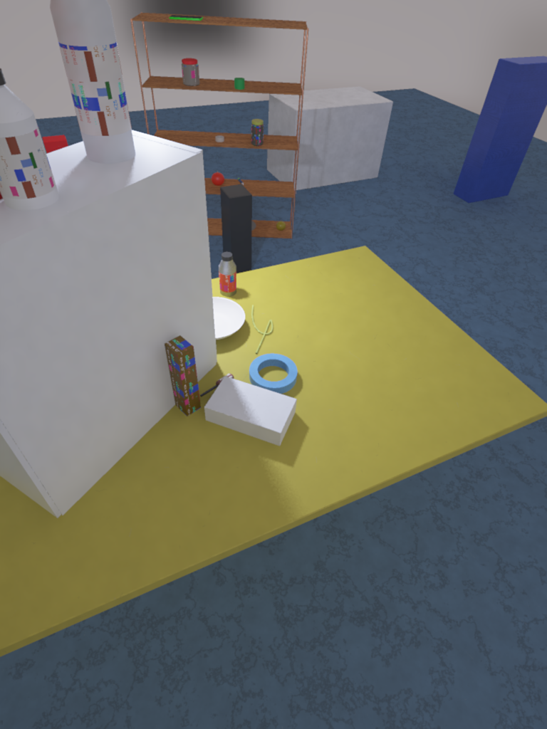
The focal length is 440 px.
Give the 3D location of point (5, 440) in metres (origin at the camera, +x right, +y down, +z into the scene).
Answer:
(-0.382, 0.108, 0.621)

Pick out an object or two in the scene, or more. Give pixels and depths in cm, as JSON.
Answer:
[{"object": "box", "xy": [251, 410], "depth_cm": 92.8}]

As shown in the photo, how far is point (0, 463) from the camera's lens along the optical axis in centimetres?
75.8

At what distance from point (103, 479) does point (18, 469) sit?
175mm

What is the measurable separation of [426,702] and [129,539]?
3.118 feet

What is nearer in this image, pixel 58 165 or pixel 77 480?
pixel 58 165

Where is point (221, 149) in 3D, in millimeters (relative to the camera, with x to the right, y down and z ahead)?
(-463, -1926, 3913)

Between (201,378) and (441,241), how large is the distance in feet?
7.870

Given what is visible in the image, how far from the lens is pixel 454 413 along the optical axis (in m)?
1.005

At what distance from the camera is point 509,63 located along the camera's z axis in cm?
275.6

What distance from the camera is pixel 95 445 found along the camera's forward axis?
2.613ft

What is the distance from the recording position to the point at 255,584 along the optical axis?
1332 millimetres

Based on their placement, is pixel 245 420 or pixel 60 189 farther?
pixel 245 420

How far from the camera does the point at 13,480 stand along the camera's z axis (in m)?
0.797

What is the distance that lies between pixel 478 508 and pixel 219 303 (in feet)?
3.786

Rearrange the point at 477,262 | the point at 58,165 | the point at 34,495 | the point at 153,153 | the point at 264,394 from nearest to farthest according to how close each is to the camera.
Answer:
the point at 58,165 → the point at 153,153 → the point at 34,495 → the point at 264,394 → the point at 477,262

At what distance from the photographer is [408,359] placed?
3.703ft

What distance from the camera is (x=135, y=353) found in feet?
2.603
